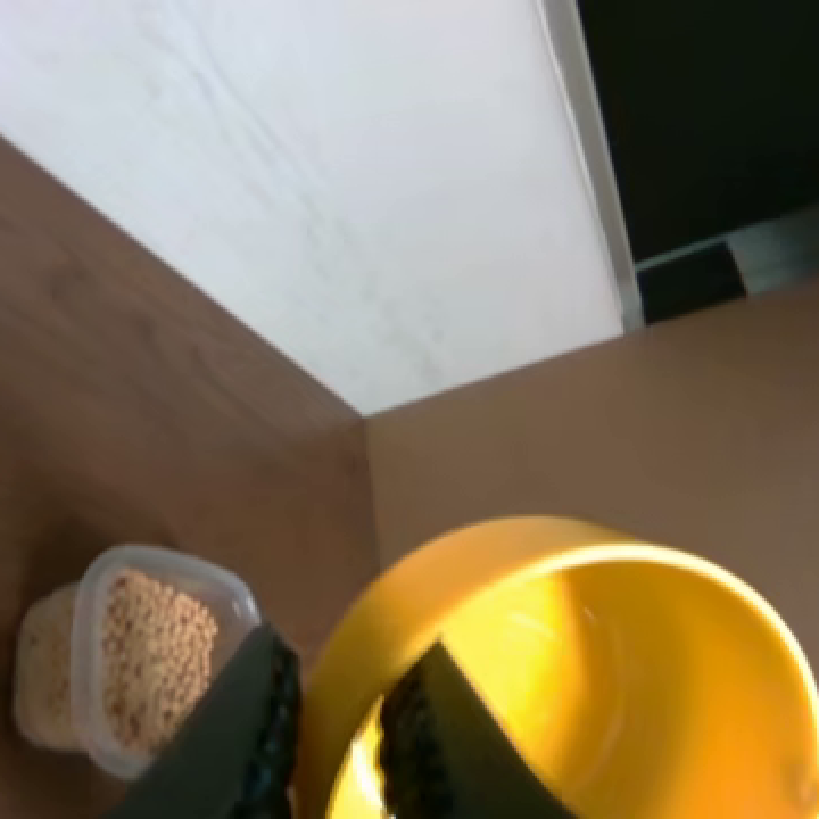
### depth from camera for the bright yellow scoop located at [633, 663]
[inches]
5.1 inches

### Should the end effector go left or right so it's aligned with the bright yellow scoop located at [633, 663]?
right

